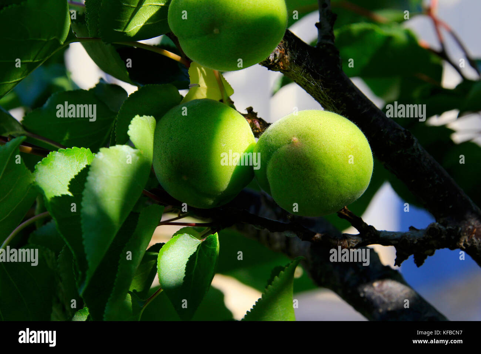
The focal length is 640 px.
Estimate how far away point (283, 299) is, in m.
0.21
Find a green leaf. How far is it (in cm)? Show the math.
Location: (110, 198)
Edge pixels: (91, 311), (128, 146)
Size in pixels = √((128 − 91)² + (311 − 146)²) = 169 px
Physical size ≈ 5.0 cm
Depth = focal length × physical size / size in pixels = 640 × 5.0 / 169 = 18.9 cm
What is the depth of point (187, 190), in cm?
21.5
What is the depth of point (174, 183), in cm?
21.5
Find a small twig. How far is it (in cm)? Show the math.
Location: (135, 44)
Edge pixels: (66, 42), (190, 62)
Size in pixels = √((190 − 66)² + (62 − 42)²) = 126 px
Physical size ≈ 4.7 cm
Depth = focal length × physical size / size in pixels = 640 × 4.7 / 126 = 23.9 cm
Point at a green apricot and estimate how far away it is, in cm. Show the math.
Location: (314, 162)
Edge pixels: (260, 160), (372, 165)
Size in pixels = √((372 − 260)² + (165 − 160)²) = 112 px
Physical size ≈ 3.6 cm
Depth = focal length × physical size / size in pixels = 640 × 3.6 / 112 = 20.6 cm
